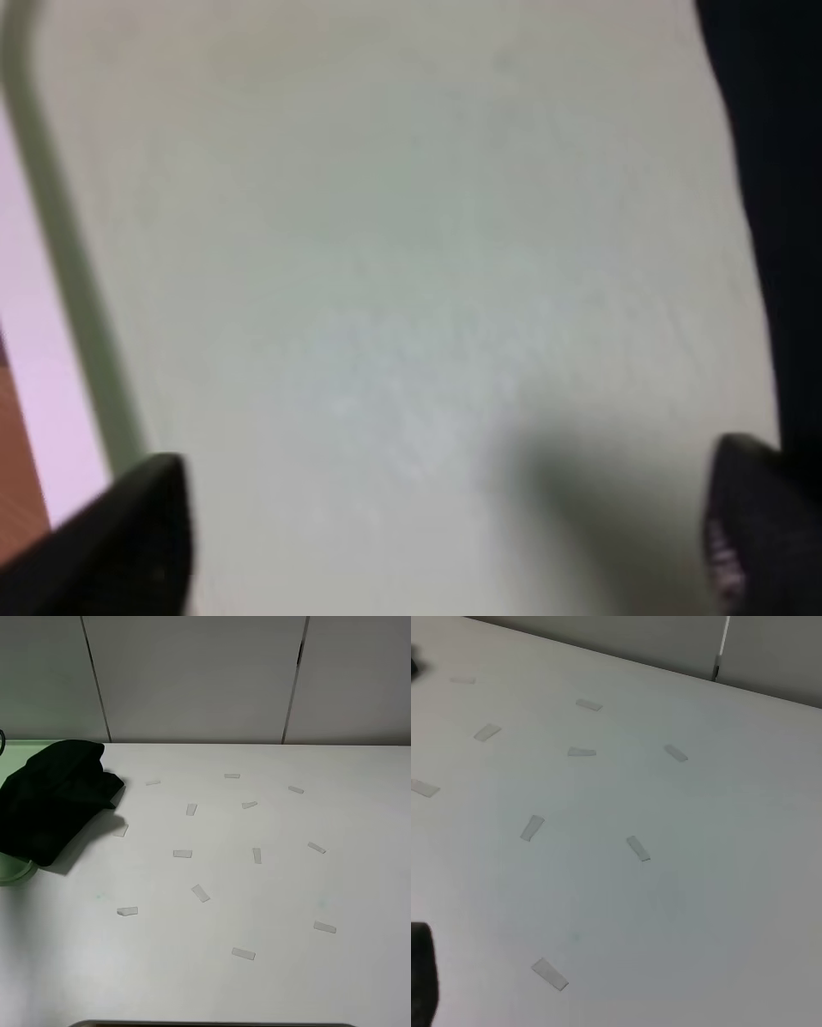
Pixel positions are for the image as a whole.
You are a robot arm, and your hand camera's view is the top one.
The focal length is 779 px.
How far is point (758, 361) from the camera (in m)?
0.179
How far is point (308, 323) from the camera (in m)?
0.223
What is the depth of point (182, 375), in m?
0.238
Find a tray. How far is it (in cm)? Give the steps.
Pixel: (387, 257)
Endpoints: (108, 308), (760, 308)
Apparent span = 760 - 108 = 652 px
True span: about 18.9 cm
Distance = focal length * true span / apparent span = 779 * 18.9 / 652 = 22.6 cm
